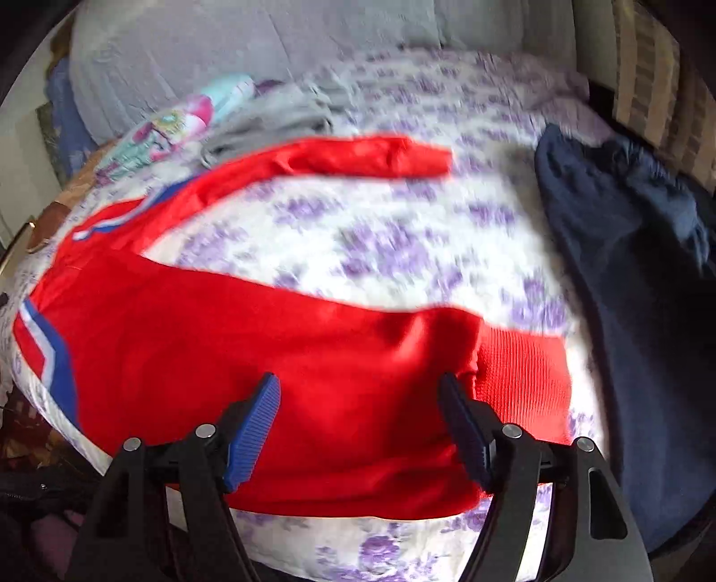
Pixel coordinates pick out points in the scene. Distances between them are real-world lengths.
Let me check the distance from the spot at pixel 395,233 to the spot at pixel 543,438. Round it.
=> About 0.16 meters, straight-line.
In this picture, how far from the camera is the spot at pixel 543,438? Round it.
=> I'd say 0.09 meters.
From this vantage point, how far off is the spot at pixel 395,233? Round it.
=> 0.20 meters.
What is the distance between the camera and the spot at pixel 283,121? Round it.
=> That's 0.32 meters.
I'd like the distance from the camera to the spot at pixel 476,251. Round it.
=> 0.18 meters from the camera.
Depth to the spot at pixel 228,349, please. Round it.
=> 0.14 meters.
